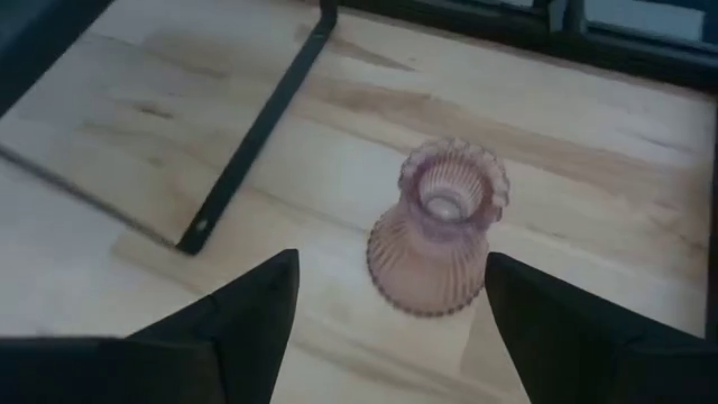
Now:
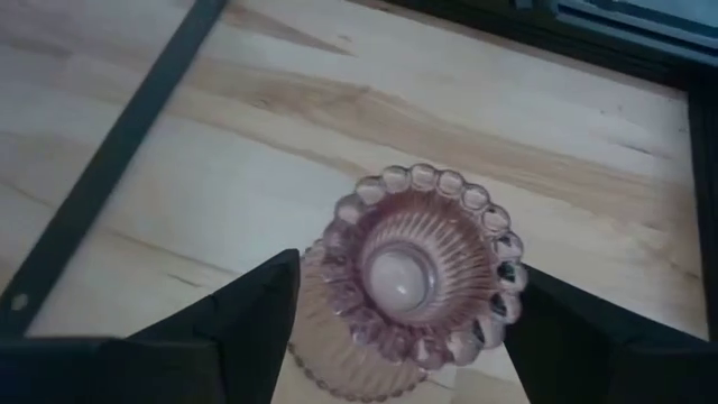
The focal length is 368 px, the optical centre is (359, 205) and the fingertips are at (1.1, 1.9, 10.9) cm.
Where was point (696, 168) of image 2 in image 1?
[714, 160]
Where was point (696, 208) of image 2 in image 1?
[710, 192]
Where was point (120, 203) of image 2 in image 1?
[259, 170]
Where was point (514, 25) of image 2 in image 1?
[551, 44]
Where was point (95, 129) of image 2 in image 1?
[243, 124]
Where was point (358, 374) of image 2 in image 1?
[421, 289]
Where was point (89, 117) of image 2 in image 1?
[236, 118]
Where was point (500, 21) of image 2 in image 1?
[540, 42]
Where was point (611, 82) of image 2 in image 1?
[641, 88]
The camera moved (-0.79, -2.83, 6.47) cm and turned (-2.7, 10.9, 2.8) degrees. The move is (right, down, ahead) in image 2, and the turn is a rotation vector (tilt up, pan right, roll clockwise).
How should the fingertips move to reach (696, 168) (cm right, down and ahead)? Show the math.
Match in image 1: (714, 160)
Lens distortion: small
Corrected for the turn = (714, 160) rotated by (2.7, -10.9, -2.8) degrees = (598, 136)
Shift in x = 598 - 696 = -98 px
Pixels from centre = 598 - 359 = 239 px
Depth = (focal length · move right - pixels from centre · move ahead) / shift = (368 · (-0.79) - 239 · 6.47) / (-98) = (-290.72 - 1546.33) / (-98) = -1837.05 / (-98) = 18.7 cm
Right of the camera ≈ 17.3 cm
Down from the camera ≈ -1.9 cm
Offset = (right, down, depth) - fingertips = (17.3, -1.9, 18.7) - (1.1, 1.9, 10.9) = (16.2, -3.8, 7.8) cm
Would closing now pinch that exact spot? no
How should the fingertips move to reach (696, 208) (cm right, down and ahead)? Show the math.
Match in image 1: (710, 192)
Lens distortion: small
Corrected for the turn = (710, 192) rotated by (2.7, -10.9, -2.8) degrees = (595, 164)
Shift in x = 595 - 696 = -101 px
Pixels from centre = 595 - 359 = 236 px
Depth = (focal length · move right - pixels from centre · move ahead) / shift = (368 · (-0.79) - 236 · 6.47) / (-101) = (-290.72 - 1526.92) / (-101) = -1817.64 / (-101) = 18.0 cm
Right of the camera ≈ 16.7 cm
Down from the camera ≈ 0.1 cm
Offset = (right, down, depth) - fingertips = (16.7, 0.1, 18.0) - (1.1, 1.9, 10.9) = (15.6, -1.8, 7.1) cm
Would closing now pinch that exact spot? no
